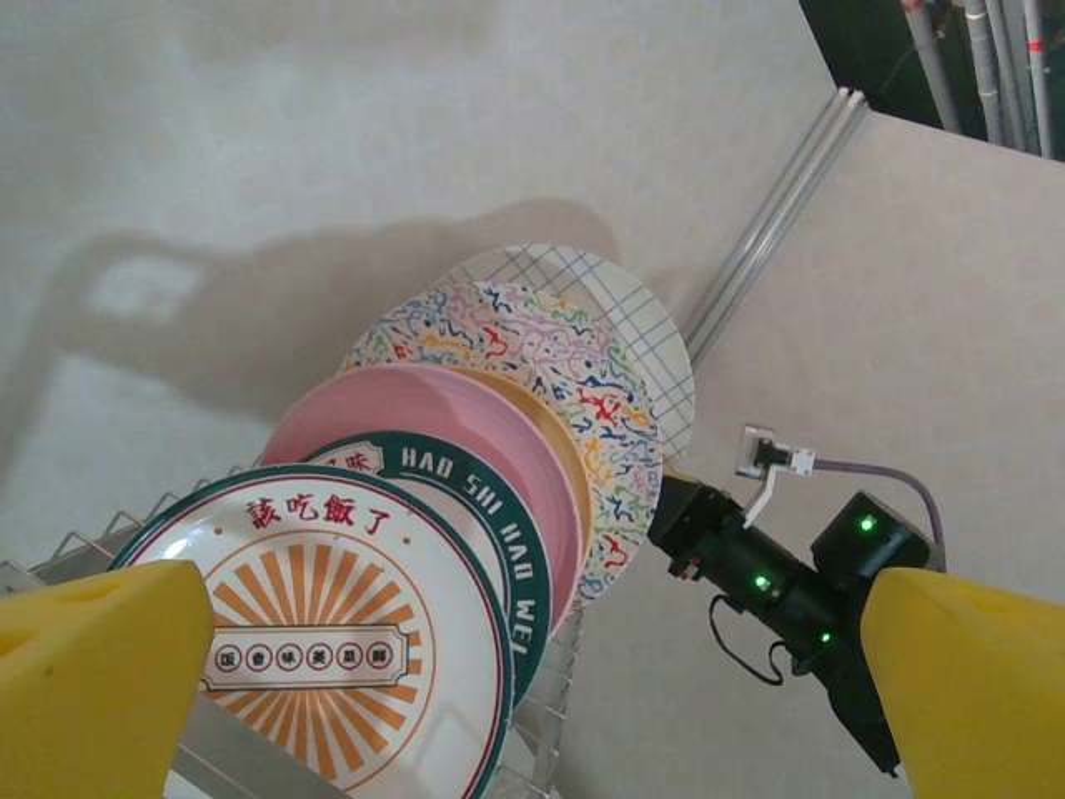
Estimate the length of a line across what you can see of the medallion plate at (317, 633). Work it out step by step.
True size ≈ 16.9 cm
Opposite edges: (177, 502), (504, 732)
Apparent size = √((504 − 177)² + (732 − 502)²) = 400 px
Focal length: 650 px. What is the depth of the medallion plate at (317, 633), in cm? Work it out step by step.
Depth = focal length × true size ÷ apparent size = 650 × 16.9 ÷ 400 = 27.5 cm
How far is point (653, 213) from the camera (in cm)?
71.7
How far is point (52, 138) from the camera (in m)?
0.378
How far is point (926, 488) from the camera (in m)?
0.689
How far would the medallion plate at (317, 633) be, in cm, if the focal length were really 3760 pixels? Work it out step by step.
Depth = focal length × true size ÷ apparent size = 3760 × 16.9 ÷ 400 = 158.9 cm
